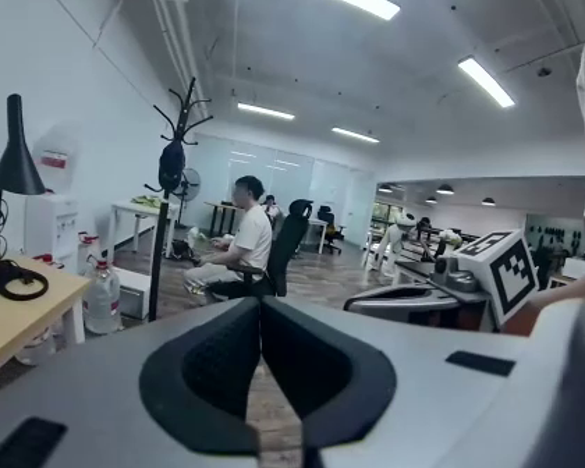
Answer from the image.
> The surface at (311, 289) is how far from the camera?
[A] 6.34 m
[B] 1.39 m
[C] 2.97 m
C
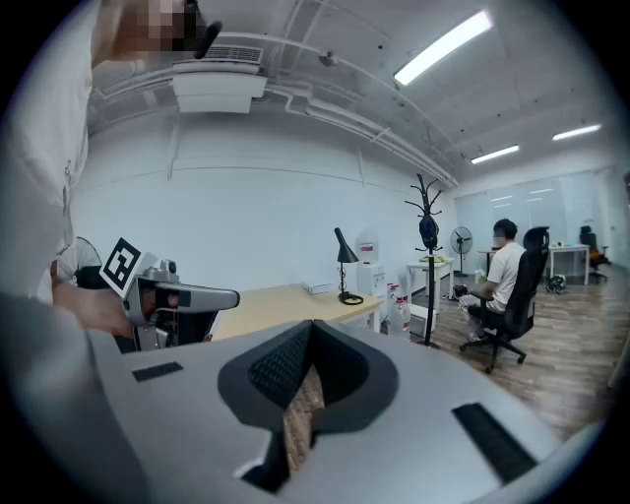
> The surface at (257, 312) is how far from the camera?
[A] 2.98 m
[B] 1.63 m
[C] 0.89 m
C
